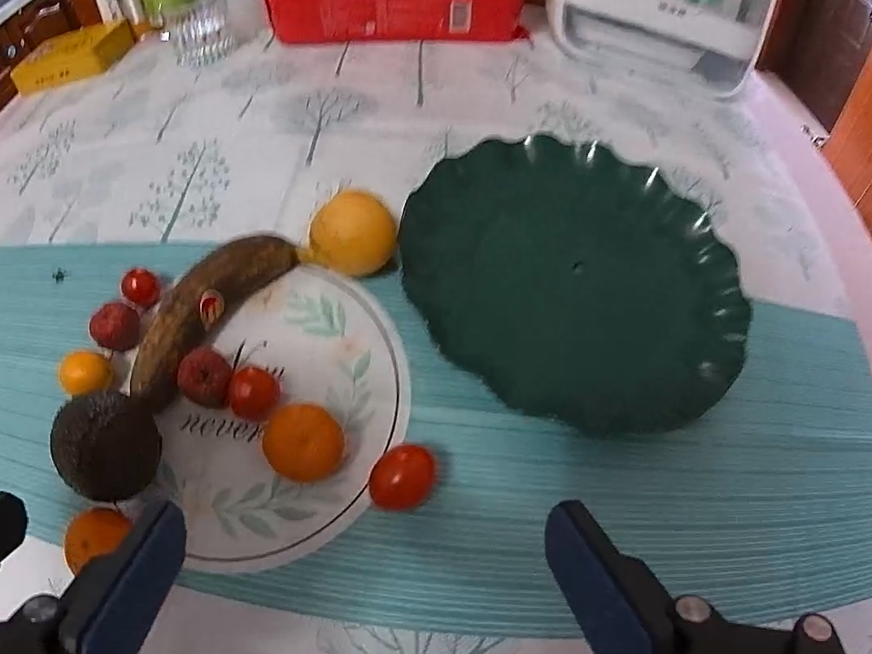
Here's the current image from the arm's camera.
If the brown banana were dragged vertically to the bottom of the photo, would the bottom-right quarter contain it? no
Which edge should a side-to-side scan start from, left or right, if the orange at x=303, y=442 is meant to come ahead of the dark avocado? right
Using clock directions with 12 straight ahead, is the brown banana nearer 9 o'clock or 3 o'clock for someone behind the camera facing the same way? 9 o'clock
